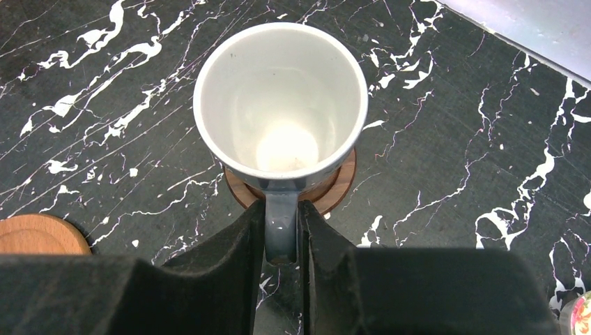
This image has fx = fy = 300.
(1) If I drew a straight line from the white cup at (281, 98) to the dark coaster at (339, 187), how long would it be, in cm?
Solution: Around 8 centimeters.
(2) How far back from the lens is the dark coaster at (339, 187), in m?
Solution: It's 0.20 meters away.
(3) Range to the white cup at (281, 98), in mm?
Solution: That's 149 millimeters.
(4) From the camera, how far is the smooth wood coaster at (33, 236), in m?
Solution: Estimated at 0.19 meters.
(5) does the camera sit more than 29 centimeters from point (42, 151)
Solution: no
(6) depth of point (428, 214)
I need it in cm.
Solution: Its depth is about 20 centimeters.
